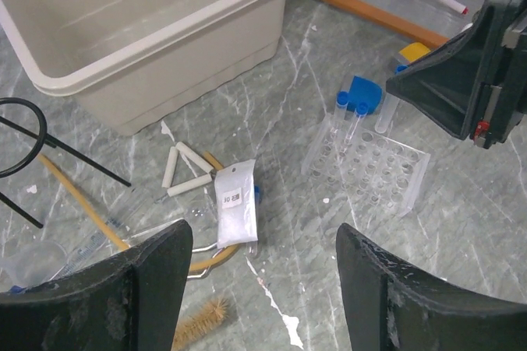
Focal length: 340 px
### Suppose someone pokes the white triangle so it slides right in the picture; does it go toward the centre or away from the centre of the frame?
toward the centre

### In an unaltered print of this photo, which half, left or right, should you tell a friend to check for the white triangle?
left

